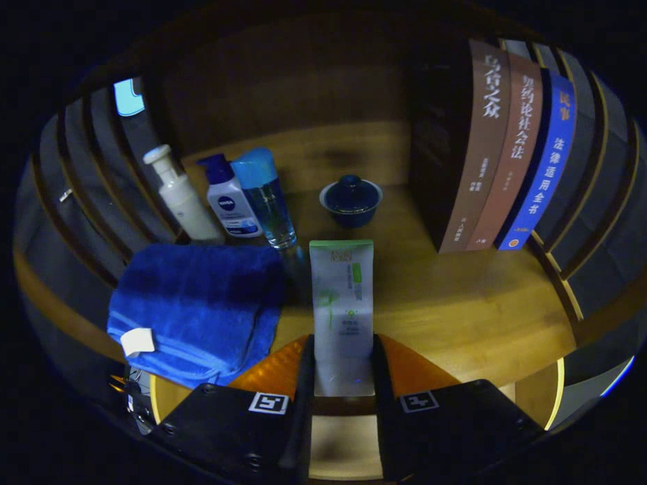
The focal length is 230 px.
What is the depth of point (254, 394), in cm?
6.3
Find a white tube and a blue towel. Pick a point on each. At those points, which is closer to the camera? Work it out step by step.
White tube: pixel (341, 256), depth ≈ 13.4 cm
Blue towel: pixel (199, 293), depth ≈ 16.6 cm
Depths: 13.4 < 16.6
Closer: white tube
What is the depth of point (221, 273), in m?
0.18
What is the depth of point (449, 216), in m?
0.20
